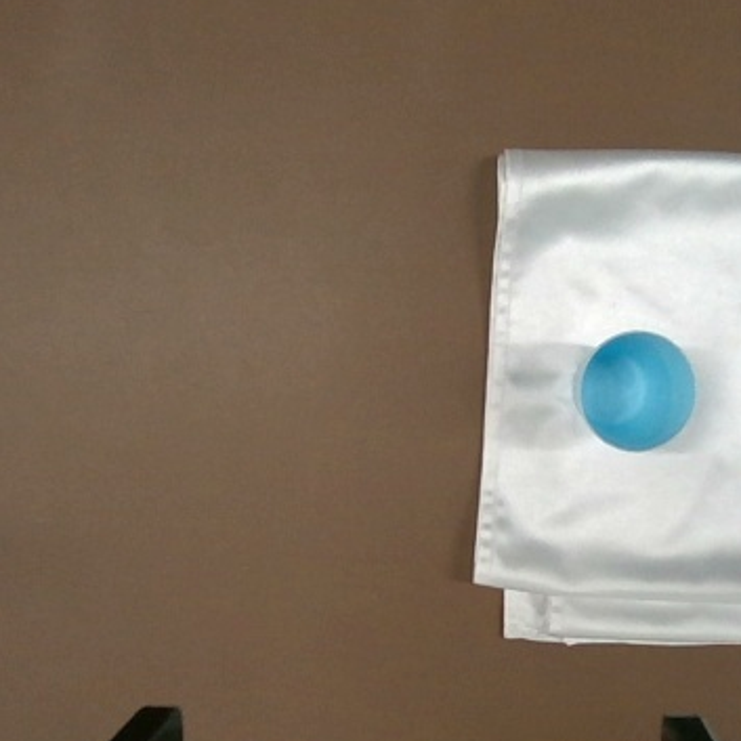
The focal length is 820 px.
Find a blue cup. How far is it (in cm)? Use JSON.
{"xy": [639, 383], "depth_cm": 52.6}
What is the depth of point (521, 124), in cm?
57.9
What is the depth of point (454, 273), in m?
0.586
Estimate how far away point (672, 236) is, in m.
0.580
